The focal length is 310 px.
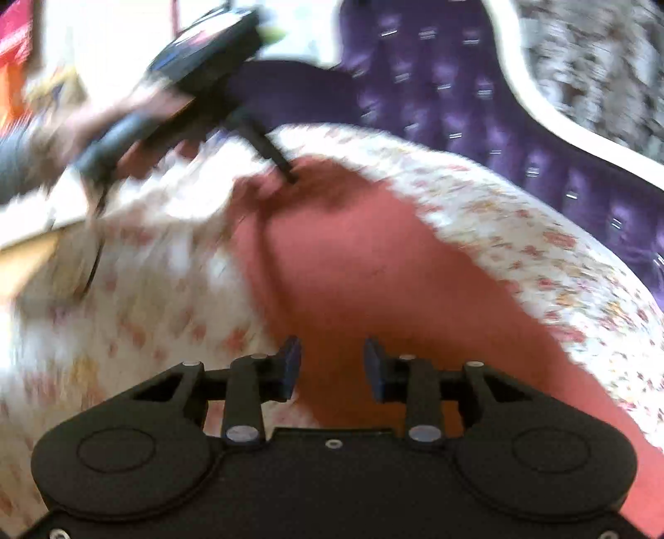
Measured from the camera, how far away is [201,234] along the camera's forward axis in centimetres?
29.9

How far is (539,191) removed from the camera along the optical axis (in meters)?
0.463

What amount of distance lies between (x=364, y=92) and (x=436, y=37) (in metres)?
0.225

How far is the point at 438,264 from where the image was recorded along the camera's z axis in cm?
26.2

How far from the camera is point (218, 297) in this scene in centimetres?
25.5

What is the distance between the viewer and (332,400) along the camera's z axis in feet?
0.612

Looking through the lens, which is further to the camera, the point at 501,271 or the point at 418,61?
the point at 418,61

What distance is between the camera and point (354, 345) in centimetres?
21.0

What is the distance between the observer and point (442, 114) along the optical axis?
583 millimetres

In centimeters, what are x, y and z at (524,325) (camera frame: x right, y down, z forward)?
(14.7, 4.1, 20.8)

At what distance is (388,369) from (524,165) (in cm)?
56.4

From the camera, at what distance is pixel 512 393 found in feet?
0.232

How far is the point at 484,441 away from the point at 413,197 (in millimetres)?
383

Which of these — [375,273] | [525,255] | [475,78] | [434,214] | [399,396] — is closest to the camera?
[399,396]

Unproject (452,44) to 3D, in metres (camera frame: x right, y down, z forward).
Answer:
(0.250, -0.494, 0.496)

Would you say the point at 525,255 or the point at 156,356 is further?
the point at 525,255

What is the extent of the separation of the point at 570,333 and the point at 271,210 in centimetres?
33.2

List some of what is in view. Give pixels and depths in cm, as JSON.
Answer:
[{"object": "pants", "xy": [374, 265], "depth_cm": 26.4}]
